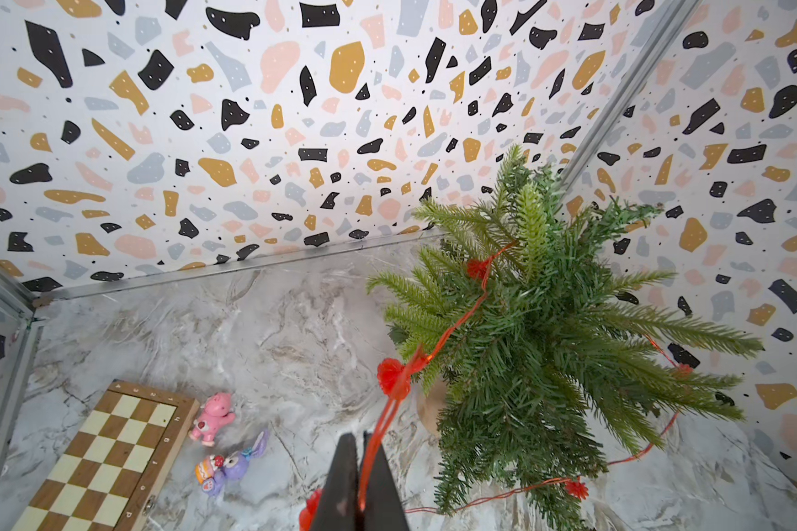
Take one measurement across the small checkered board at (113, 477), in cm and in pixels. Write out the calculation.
Actual size ≈ 12.9 cm
Edge pixels: (68, 447), (152, 502)
Apparent size = sqrt((152 - 68)^2 + (502 - 447)^2) = 100 px
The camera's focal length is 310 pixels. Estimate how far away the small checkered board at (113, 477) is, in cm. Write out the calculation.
Distance = focal length * actual size / apparent size = 310 * 12.9 / 100 = 40.0 cm
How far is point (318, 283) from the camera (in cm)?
62.4
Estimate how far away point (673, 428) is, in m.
0.532
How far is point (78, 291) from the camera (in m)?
0.559
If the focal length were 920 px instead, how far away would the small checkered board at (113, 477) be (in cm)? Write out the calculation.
Distance = focal length * actual size / apparent size = 920 * 12.9 / 100 = 118.7 cm
